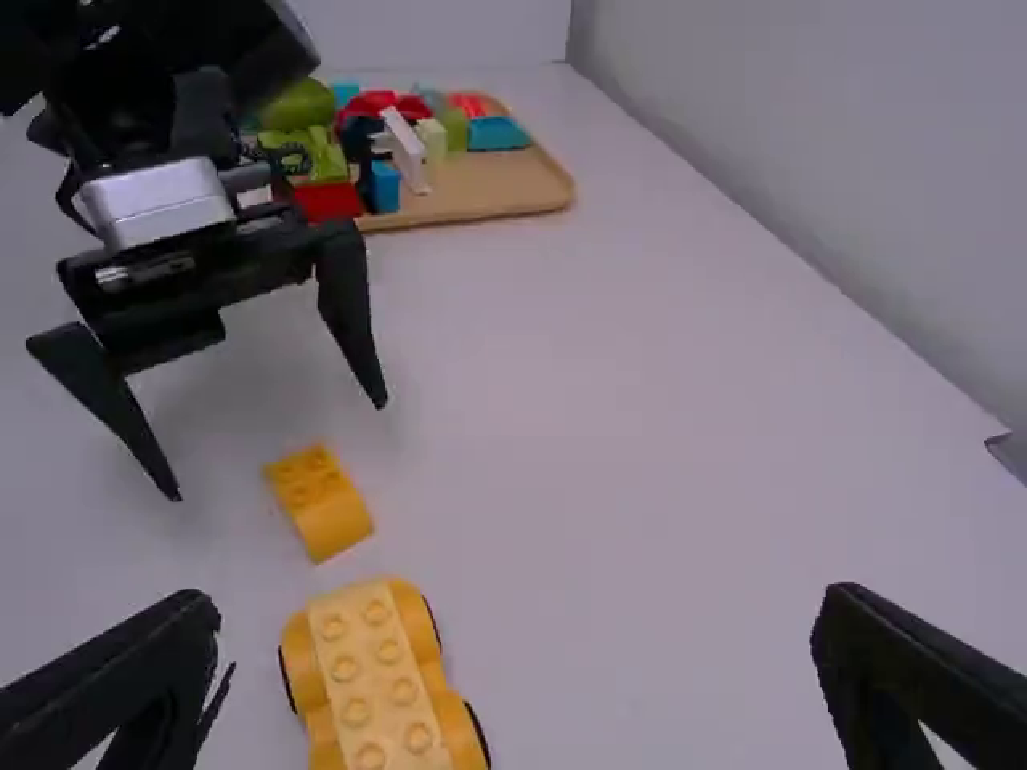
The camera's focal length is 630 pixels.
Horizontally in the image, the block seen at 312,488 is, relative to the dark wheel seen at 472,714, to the left.
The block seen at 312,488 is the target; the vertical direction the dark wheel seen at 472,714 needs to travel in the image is up.
